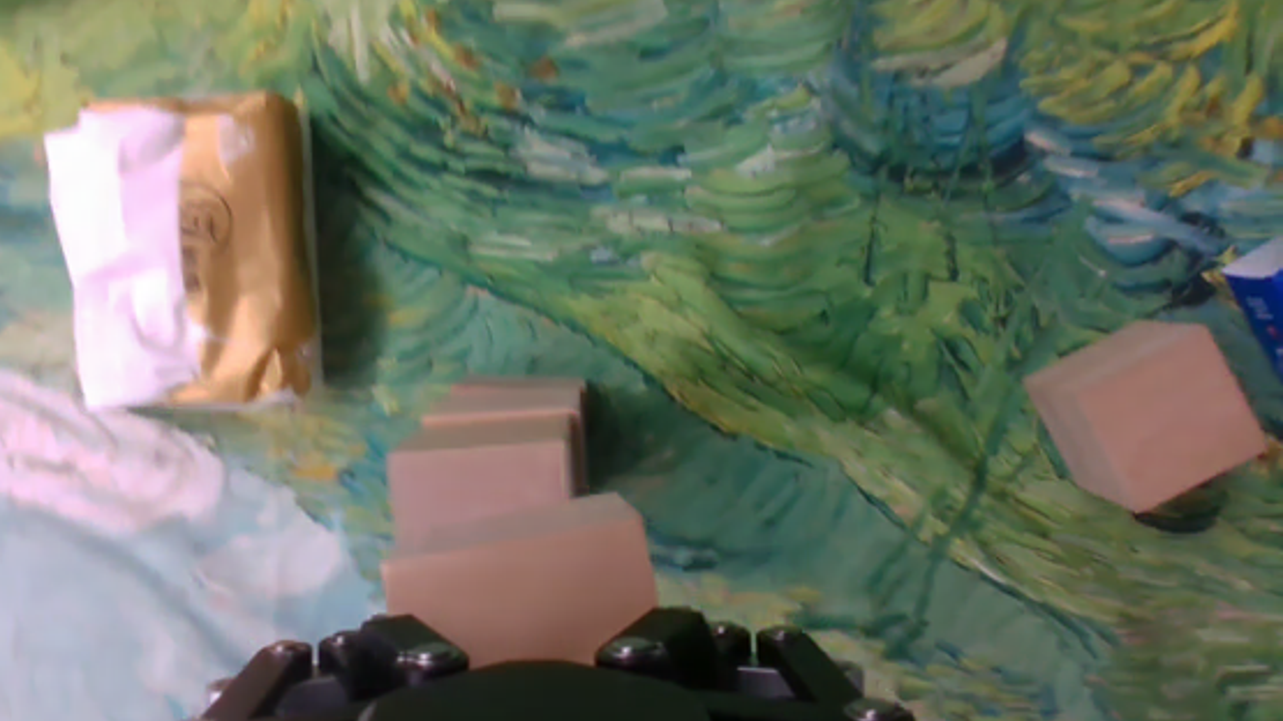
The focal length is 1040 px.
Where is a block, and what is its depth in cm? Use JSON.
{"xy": [1140, 403], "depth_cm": 44.0}
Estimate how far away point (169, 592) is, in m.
0.520
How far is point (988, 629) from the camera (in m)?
0.502
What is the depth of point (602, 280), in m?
0.503
